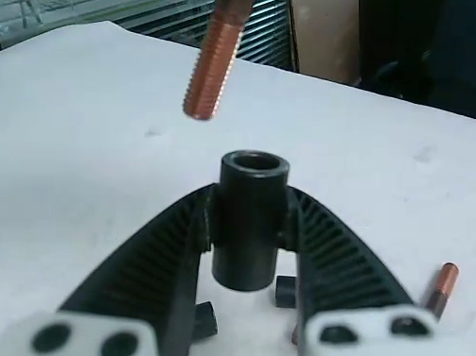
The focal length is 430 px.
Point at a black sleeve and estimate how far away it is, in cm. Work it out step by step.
Position in the image: (251, 233)
Endpoints: (240, 291), (256, 150)
Apparent size = sqrt((256 - 240)^2 + (291 - 150)^2) = 142 px
Physical size ≈ 4.2 cm
Distance = focal length * physical size / apparent size = 430 * 4.2 / 142 = 12.7 cm
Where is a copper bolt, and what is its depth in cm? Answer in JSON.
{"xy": [220, 31], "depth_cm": 9.8}
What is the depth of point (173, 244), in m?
0.102
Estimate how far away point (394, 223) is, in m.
0.297
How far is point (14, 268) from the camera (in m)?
0.265
